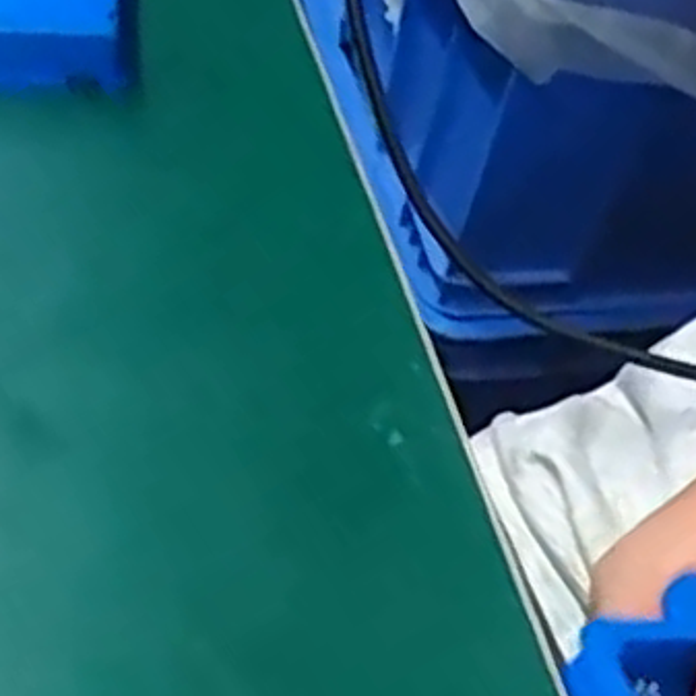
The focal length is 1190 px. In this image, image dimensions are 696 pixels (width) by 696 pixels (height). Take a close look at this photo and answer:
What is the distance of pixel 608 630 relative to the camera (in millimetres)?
225

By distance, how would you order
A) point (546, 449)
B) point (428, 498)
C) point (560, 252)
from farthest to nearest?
point (560, 252), point (546, 449), point (428, 498)

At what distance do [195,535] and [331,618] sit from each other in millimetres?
31

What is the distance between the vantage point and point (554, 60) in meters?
0.55

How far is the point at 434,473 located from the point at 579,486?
0.14m

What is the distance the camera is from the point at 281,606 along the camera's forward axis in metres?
0.23

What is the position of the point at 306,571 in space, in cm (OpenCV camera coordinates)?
(-0.8, 4.4, 23.4)

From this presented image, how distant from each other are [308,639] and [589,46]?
0.39m

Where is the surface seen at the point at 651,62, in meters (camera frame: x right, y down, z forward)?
(0.134, -0.127, 0.555)

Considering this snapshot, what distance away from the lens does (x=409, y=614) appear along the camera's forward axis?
0.755ft

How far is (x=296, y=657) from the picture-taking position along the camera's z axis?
220 mm

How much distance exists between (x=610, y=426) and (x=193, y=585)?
258 mm

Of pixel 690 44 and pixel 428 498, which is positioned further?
pixel 690 44

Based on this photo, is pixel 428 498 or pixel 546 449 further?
pixel 546 449

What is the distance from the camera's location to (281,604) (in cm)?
22.7

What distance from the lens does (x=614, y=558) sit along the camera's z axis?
259 mm

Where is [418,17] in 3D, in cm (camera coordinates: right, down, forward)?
(3.5, -16.9, 62.1)

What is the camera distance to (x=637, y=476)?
0.41 metres

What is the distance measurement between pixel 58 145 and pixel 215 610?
0.15 meters

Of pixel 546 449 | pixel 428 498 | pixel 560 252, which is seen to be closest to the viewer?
pixel 428 498

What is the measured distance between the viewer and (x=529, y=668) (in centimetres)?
22.4
